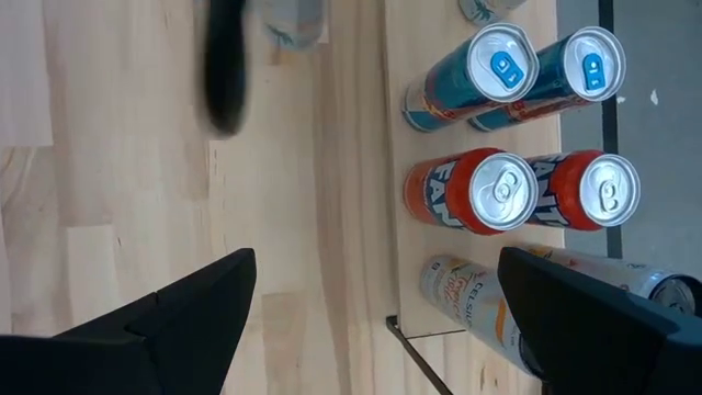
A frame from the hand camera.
(1) If the blue can @ column 584, row 60 tows the white can @ column 459, row 284 behind it, which way is the pair heading in the image, right or left?
a: right b: left
Solution: a: right
(2) Cropping in from just one edge, from which edge, bottom or top, would the orange can @ column 472, row 190 survive longer than the white can @ column 459, row 284?
a: bottom b: top
Solution: a: bottom
(3) If this photo were rotated 180 degrees, would the blue can @ column 584, row 60 end up to the right or left of the orange can @ column 472, row 190?
a: right b: left
Solution: b: left
(4) Using screen coordinates where y increases downward, is the dy needed to move a cursor from the blue can @ column 584, row 60 to the white can @ column 459, row 284 negative or positive?
a: positive b: negative
Solution: a: positive
